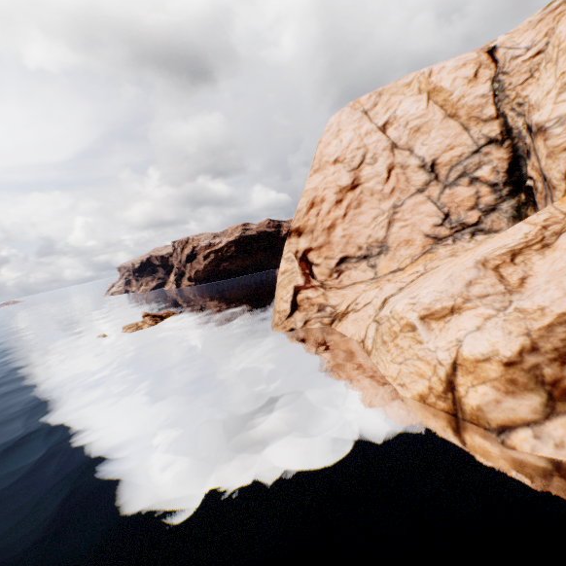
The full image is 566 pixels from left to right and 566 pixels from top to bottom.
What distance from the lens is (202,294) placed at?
3014 inches

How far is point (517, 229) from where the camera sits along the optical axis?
20.4m

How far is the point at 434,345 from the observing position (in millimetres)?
17640

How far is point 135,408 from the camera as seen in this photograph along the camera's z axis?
956 inches

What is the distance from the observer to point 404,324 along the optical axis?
800 inches

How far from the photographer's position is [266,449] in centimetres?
1656

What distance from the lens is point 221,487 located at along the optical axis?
14.7 m

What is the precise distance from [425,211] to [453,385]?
25229 mm

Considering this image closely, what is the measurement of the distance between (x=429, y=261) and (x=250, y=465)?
88.3ft

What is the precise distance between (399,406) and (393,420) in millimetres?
1357

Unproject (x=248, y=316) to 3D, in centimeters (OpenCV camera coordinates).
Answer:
(-504, 485, 4521)

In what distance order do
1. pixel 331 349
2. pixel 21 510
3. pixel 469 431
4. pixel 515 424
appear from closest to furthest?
1. pixel 515 424
2. pixel 469 431
3. pixel 21 510
4. pixel 331 349

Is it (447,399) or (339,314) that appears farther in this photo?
(339,314)

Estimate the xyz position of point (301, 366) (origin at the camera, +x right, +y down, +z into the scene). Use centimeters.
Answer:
(153, 679, 2557)

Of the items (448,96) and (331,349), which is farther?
(448,96)

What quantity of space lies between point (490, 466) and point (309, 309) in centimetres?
2401

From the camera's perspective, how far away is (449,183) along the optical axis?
35262mm

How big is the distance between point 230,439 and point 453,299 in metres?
15.3

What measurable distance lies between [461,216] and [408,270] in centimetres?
815

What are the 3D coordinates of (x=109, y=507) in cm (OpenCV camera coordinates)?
(-831, 1071, 1495)

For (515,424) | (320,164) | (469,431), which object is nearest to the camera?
(515,424)

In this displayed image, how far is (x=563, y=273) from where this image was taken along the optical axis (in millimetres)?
14929

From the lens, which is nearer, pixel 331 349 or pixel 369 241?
pixel 331 349
